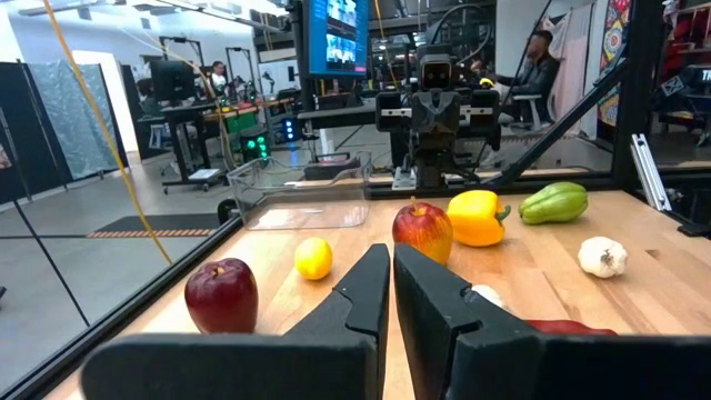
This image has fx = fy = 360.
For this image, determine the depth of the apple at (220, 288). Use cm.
34.4
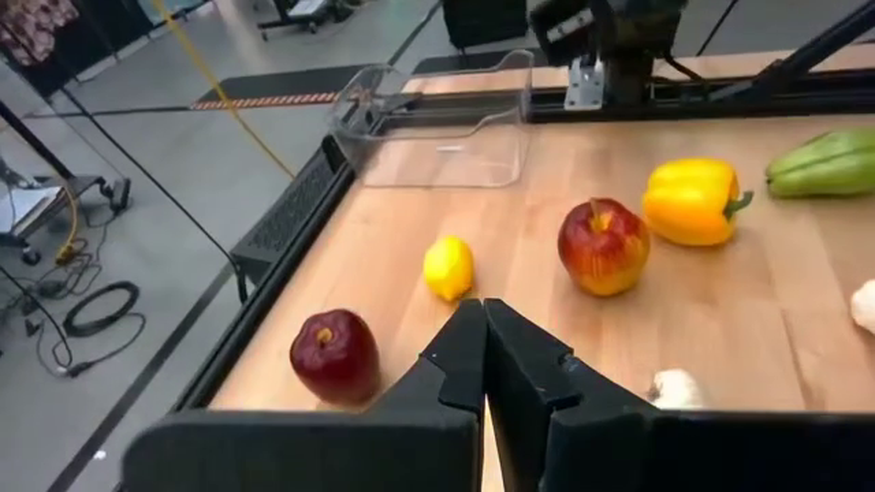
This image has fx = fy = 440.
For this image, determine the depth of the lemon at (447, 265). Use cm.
42.8
